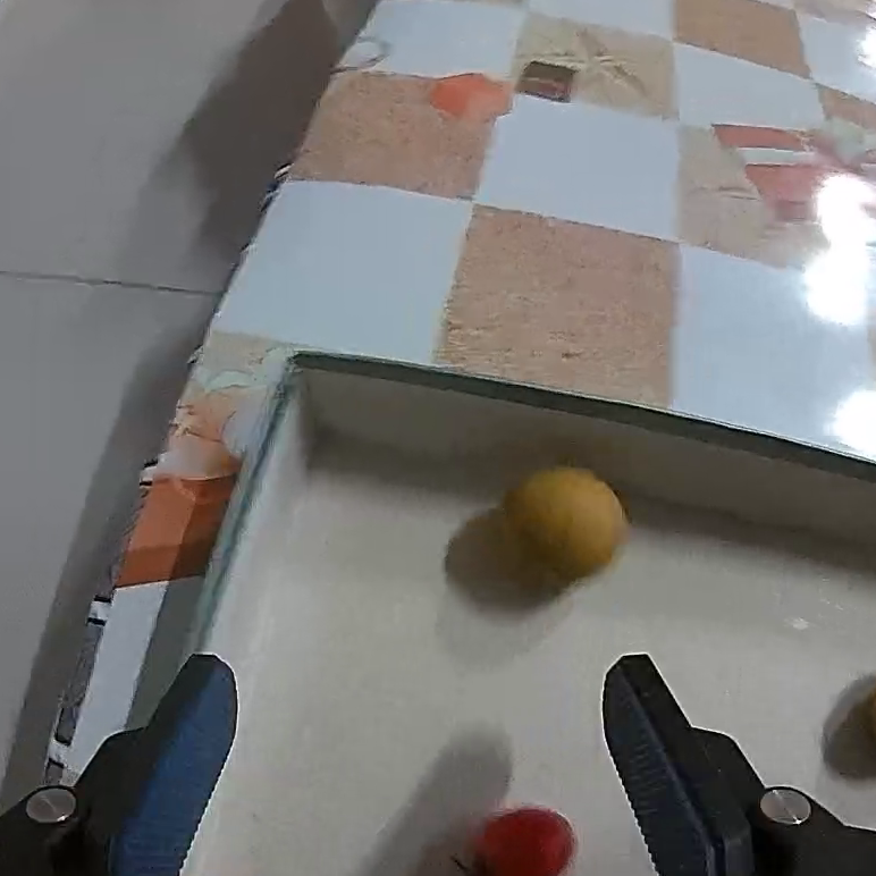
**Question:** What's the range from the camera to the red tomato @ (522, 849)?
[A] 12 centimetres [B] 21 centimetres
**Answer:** [A] 12 centimetres

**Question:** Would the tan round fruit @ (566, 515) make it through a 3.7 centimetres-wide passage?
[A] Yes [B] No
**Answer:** [A] Yes

